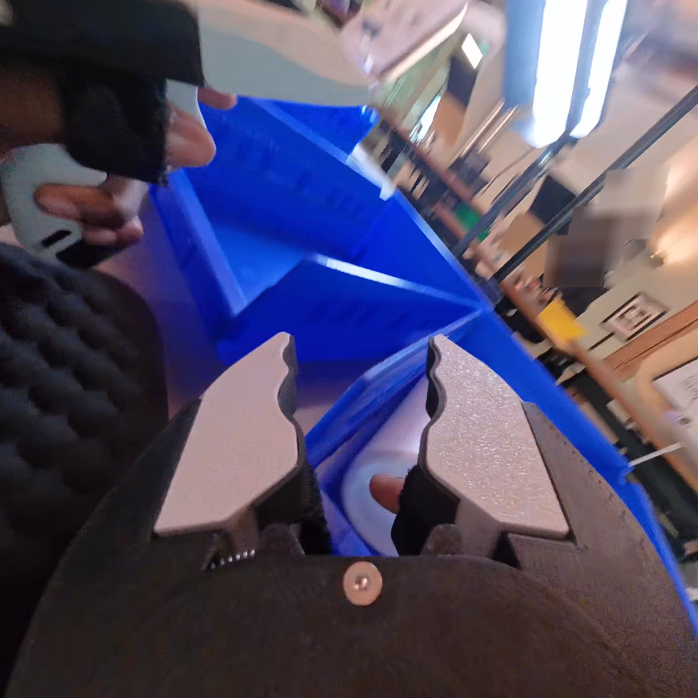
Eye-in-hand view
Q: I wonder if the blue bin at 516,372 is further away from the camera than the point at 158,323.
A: Yes
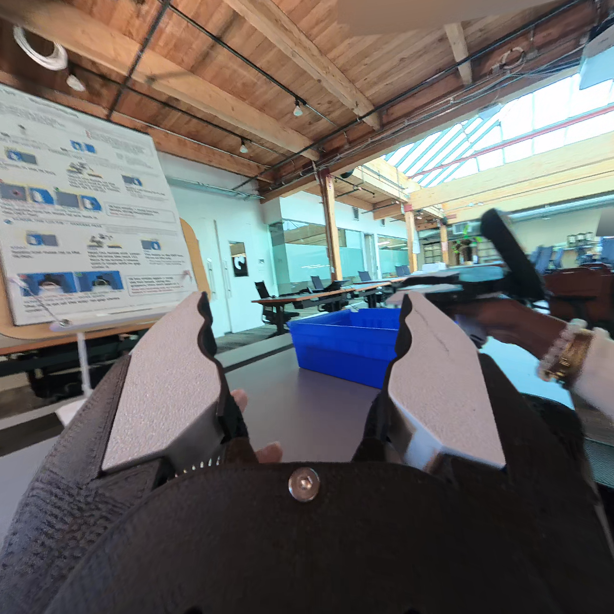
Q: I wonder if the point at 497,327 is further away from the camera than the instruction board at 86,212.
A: No
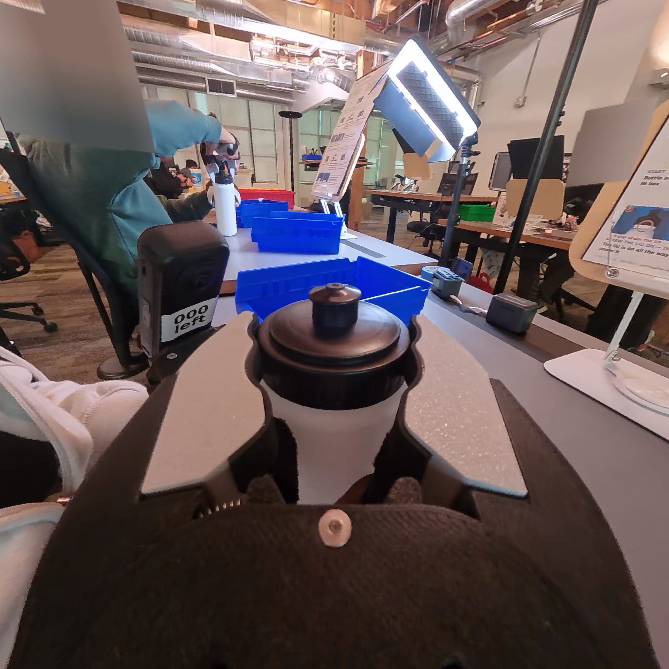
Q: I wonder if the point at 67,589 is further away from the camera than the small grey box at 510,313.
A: No
